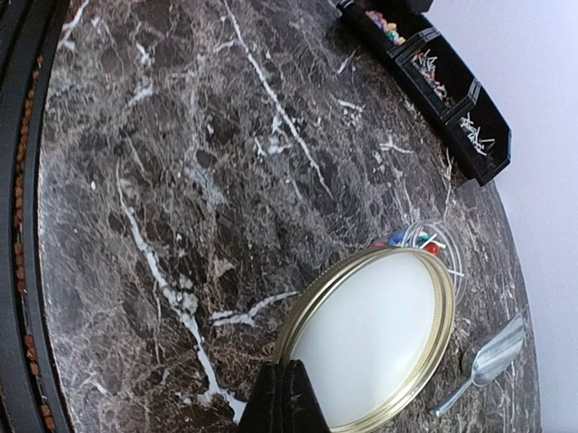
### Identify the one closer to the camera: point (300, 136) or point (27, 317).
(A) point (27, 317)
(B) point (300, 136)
(A) point (27, 317)

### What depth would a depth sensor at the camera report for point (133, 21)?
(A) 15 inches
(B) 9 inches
(B) 9 inches

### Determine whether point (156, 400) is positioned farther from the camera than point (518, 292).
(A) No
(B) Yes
(A) No

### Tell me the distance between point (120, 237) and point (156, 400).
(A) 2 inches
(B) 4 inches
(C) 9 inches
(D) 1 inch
(B) 4 inches

